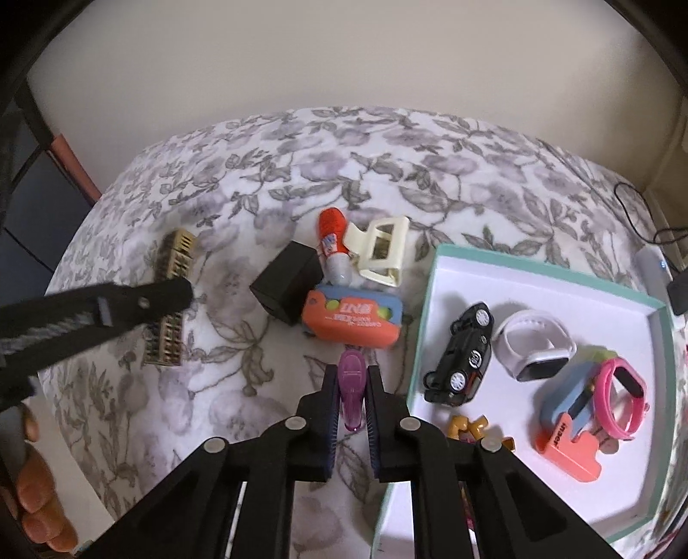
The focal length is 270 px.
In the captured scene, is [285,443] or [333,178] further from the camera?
[333,178]

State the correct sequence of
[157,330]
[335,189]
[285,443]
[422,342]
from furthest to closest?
[335,189]
[422,342]
[157,330]
[285,443]

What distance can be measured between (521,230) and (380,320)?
0.546 feet

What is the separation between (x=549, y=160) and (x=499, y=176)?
0.437 ft

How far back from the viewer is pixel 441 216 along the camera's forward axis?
0.23m

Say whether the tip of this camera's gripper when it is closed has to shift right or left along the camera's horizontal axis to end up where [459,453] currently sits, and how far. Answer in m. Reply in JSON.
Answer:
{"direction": "right", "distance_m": 0.031}

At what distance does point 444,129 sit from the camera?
1.006ft

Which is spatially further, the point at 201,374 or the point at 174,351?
the point at 201,374

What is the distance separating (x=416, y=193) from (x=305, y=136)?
0.708ft

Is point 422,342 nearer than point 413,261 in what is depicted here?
Yes

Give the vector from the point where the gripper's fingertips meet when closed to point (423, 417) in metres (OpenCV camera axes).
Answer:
(0.049, 0.040, 0.030)

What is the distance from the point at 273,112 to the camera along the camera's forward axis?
0.41 meters

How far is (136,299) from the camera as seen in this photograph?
8.8cm

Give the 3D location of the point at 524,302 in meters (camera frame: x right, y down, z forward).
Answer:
(0.145, -0.001, 0.183)

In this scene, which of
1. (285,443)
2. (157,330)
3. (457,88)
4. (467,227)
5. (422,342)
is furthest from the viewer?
(457,88)

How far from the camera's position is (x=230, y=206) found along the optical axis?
0.29 metres

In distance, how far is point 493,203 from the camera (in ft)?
0.76

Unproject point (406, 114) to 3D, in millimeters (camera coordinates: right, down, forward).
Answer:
(93, -301, 336)

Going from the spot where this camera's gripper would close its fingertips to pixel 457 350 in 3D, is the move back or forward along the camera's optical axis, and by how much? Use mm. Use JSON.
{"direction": "forward", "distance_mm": 25}

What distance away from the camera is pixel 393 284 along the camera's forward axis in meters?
0.21

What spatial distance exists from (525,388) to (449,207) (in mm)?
175

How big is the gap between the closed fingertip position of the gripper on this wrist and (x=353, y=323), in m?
0.05

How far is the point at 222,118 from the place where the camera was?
45.1 centimetres

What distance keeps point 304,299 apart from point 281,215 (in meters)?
0.12

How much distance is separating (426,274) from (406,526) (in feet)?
0.64

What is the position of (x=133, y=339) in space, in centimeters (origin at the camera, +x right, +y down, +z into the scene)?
(-24.3, 4.2, 22.3)

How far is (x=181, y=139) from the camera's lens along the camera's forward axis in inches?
18.44
